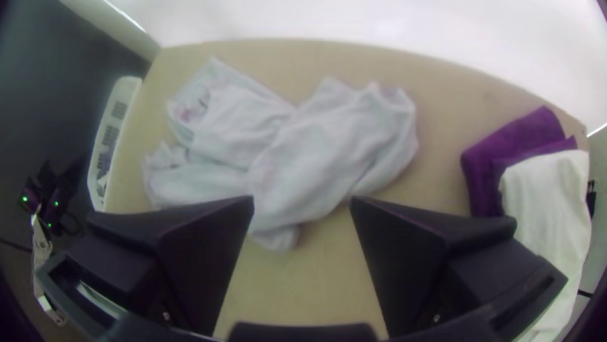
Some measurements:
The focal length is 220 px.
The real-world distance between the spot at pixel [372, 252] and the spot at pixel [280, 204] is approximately 7 inches.
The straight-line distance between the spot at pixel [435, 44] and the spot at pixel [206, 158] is 20 inches.
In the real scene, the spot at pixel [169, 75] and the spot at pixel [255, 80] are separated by 13 inches, point to point.
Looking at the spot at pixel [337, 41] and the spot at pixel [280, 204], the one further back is the spot at pixel [337, 41].
